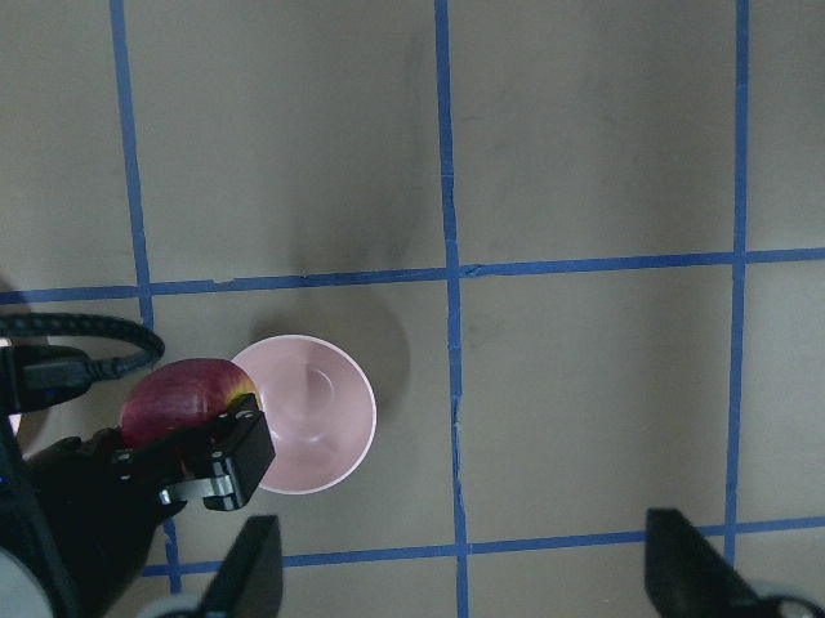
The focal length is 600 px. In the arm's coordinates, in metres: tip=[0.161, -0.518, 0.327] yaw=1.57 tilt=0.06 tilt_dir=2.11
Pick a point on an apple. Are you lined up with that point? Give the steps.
Apple: pixel (187, 392)
Going straight down, the gripper lands at: (412, 353)
Offset right in the image ≈ -0.123 m
Offset up in the image ≈ 0.008 m, after correcting for the viewing angle (in raw pixels, the point is below the landing spot)
Image right, in the arm's axes = (cos(yaw), sin(yaw)) = (cos(1.57), sin(1.57)) = (0.001, 1.000)
Image up, in the arm's axes = (-sin(yaw), cos(yaw)) = (-1.000, 0.001)
Move = offset right × image right + offset up × image up = -0.123 × (0.001, 1.000) + 0.008 × (-1.000, 0.001) = (-0.008, -0.123) m
Target = tip + move = (0.161, -0.518) + (-0.008, -0.123) = (0.153, -0.641) m
Length of the move = √((-0.008)² + (-0.123)²) = 0.123 m
Lined up (within 0.02 m)? 0.123 ≥ 0.02, so no
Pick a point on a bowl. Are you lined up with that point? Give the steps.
Bowl: pixel (313, 389)
Going straight down, the gripper lands at: (412, 353)
Offset right in the image ≈ -0.080 m
Offset up in the image ≈ -0.027 m
Image right, in the arm's axes = (cos(yaw), sin(yaw)) = (cos(1.57), sin(1.57)) = (0.001, 1.000)
Image up, in the arm's axes = (-sin(yaw), cos(yaw)) = (-1.000, 0.001)
Move = offset right × image right + offset up × image up = -0.080 × (0.001, 1.000) + (-0.027) × (-1.000, 0.001) = (0.027, -0.080) m
Target = tip + move = (0.161, -0.518) + (0.027, -0.080) = (0.188, -0.598) m
Length of the move = √(0.027² + (-0.080)²) = 0.084 m
Lined up (within 0.02 m)? 0.084 ≥ 0.02, so no
